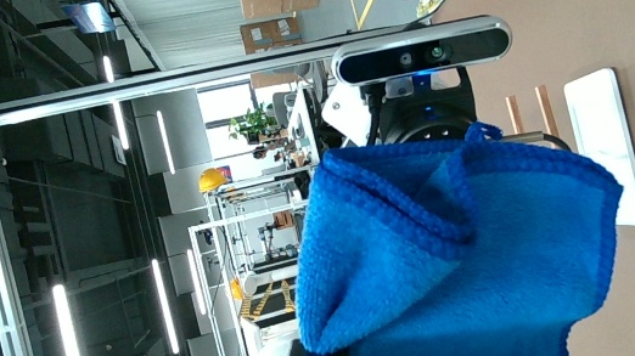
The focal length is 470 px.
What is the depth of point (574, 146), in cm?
81.9
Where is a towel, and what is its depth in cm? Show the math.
Location: (470, 289)
Edge pixels: (298, 275), (602, 304)
Span in the image = √((602 - 298)² + (304 - 275)²) = 305 px
True span ≈ 9.5 cm
Depth = focal length · true span / span in the image = 470 · 9.5 / 305 = 14.6 cm
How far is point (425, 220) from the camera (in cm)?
13.0
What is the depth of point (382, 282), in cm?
13.5
